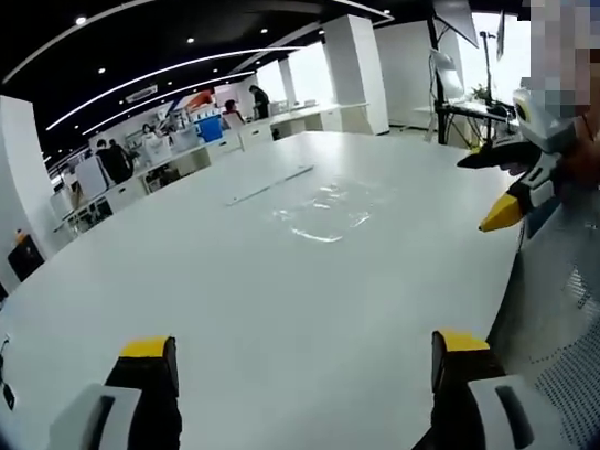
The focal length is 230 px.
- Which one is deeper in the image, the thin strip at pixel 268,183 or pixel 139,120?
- That's pixel 139,120.
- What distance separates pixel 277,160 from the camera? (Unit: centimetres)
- Approximately 86.5 centimetres.
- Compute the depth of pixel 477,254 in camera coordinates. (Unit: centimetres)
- Somewhere near 26.5 centimetres.
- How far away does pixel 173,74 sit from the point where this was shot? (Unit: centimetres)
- Close to 450.7 centimetres.
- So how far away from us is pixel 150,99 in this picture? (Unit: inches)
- Estimated at 189.6 inches.
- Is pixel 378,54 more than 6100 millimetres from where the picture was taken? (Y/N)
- N
